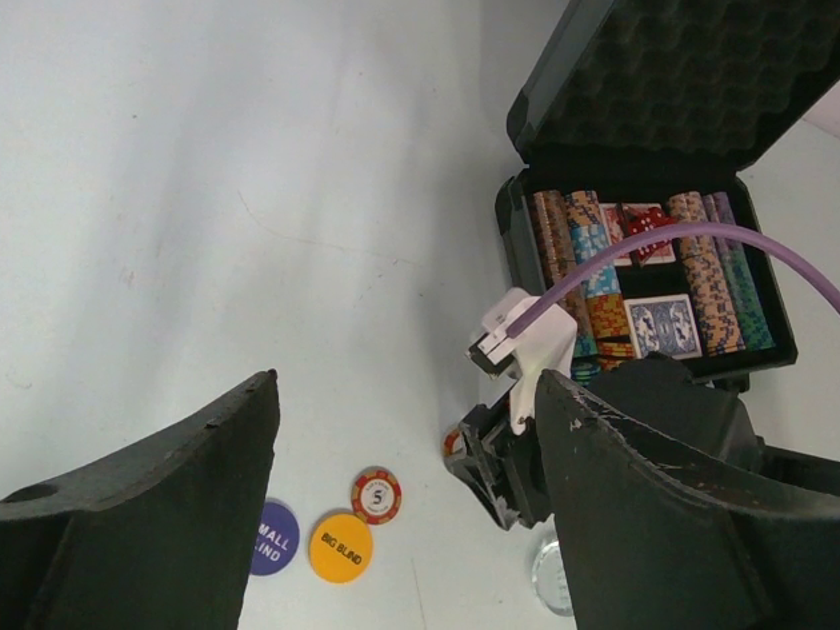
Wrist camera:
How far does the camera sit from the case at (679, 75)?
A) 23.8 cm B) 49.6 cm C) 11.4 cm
B
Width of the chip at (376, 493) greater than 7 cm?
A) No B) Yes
A
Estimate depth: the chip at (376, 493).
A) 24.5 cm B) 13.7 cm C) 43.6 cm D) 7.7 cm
C
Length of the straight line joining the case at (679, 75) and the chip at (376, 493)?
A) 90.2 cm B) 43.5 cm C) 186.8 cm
B
